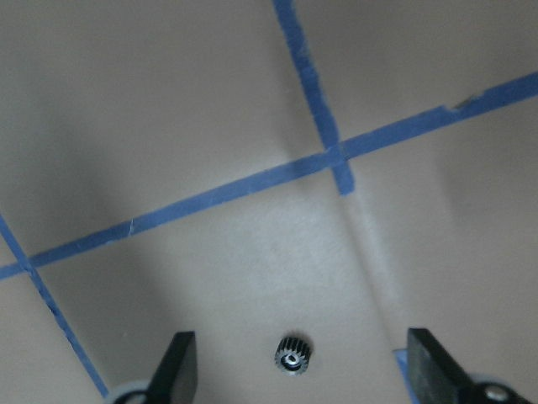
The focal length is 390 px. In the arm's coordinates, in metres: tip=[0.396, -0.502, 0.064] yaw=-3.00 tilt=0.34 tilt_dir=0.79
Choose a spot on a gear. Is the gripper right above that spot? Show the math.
Gear: at (292, 357)
Spot straight below the gripper: (324, 268)
Error right in the picture ≈ -0.019 m
Error up in the picture ≈ -0.065 m
Picture right, in the arm's axes = (cos(yaw), sin(yaw)) = (cos(-3.00), sin(-3.00)) = (-0.990, -0.141)
Picture up, in the arm's axes = (-sin(yaw), cos(yaw)) = (0.141, -0.990)
Move = error right × picture right + error up × picture up = -0.019 × (-0.990, -0.141) + (-0.065) × (0.141, -0.990) = (0.010, 0.067) m
Target = tip + move = (0.396, -0.502) + (0.010, 0.067) = (0.406, -0.435) m
Length of the move = √(0.010² + 0.067²) = 0.068 m
Lined up (within 0.02 m)? 0.068 ≥ 0.02, so no
